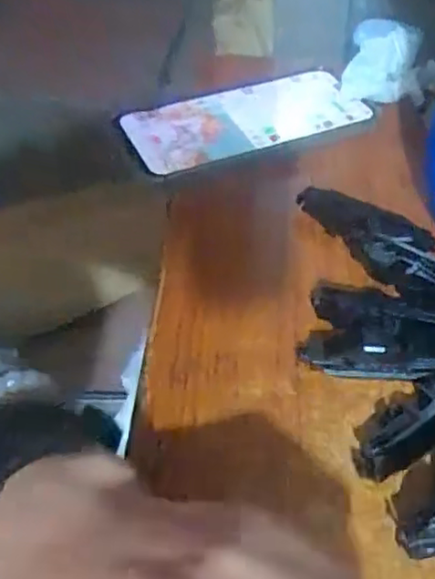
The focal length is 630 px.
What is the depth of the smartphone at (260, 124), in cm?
42.1
